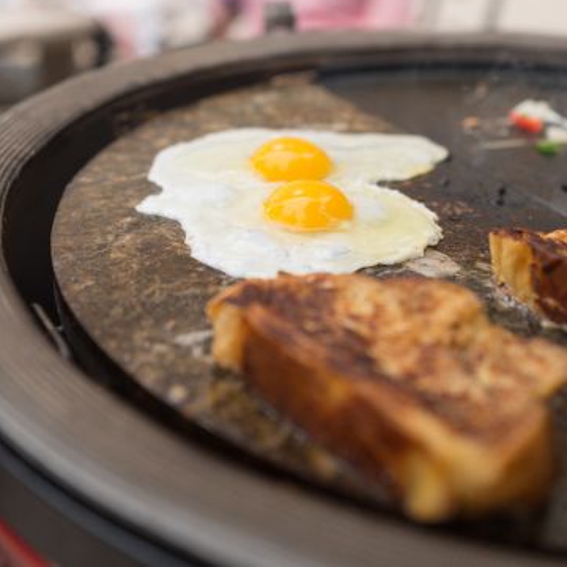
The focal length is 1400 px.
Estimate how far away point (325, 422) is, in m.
0.460
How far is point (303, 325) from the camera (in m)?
0.481
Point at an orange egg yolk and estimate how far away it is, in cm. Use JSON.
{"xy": [307, 207], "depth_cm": 57.3}
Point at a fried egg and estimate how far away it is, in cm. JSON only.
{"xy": [295, 200], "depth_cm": 57.5}
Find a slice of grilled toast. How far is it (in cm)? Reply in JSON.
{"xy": [400, 385], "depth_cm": 45.4}
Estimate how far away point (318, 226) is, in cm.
57.4
